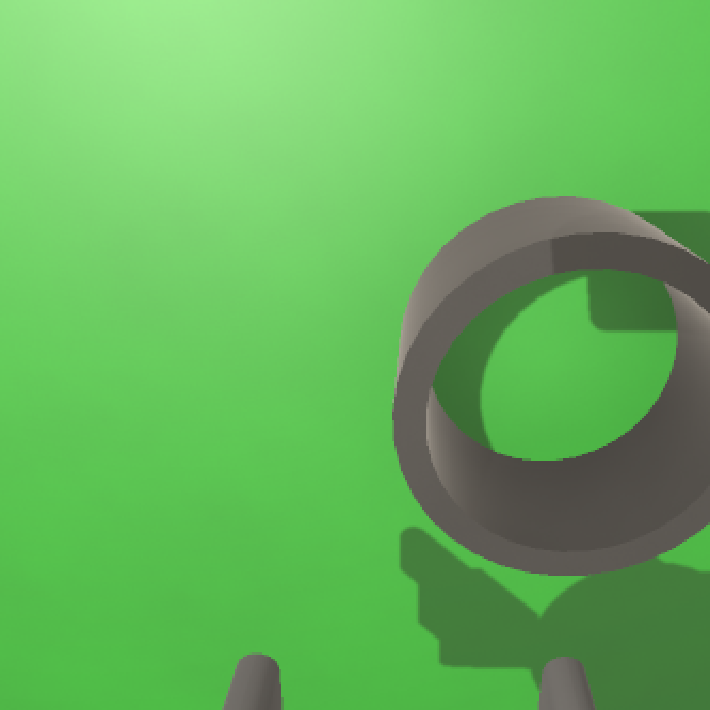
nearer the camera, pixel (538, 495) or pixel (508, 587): Pixel (538, 495)
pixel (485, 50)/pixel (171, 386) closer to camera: Pixel (485, 50)
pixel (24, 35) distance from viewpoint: 19.4 centimeters
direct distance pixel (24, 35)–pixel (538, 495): 18.3 centimeters
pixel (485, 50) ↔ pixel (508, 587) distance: 17.2 centimeters
